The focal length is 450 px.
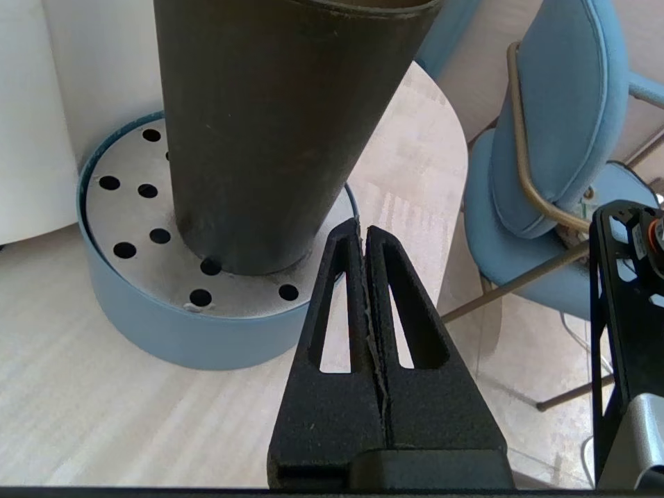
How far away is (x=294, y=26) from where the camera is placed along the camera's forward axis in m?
0.09

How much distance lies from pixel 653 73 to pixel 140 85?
49.32 inches

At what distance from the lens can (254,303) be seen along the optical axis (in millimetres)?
173

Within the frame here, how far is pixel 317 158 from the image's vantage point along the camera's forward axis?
12.7 cm

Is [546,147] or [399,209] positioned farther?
[546,147]

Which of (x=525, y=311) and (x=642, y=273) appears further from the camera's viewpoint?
(x=525, y=311)

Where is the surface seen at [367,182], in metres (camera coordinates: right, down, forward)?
(0.023, -0.045, 0.307)

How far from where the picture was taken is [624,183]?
1.03m

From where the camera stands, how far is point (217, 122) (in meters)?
0.12

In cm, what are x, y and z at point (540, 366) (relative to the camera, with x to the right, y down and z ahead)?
(56.9, 32.1, 124.6)

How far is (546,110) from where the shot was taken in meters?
0.70

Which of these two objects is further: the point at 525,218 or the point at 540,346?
the point at 540,346

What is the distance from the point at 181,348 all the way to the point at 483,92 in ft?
3.91

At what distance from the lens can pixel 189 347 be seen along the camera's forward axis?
0.18m

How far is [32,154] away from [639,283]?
0.46 m

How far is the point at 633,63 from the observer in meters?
1.06

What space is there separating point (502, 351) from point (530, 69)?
0.74 metres

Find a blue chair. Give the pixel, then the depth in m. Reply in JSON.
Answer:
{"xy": [560, 117], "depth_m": 0.647}
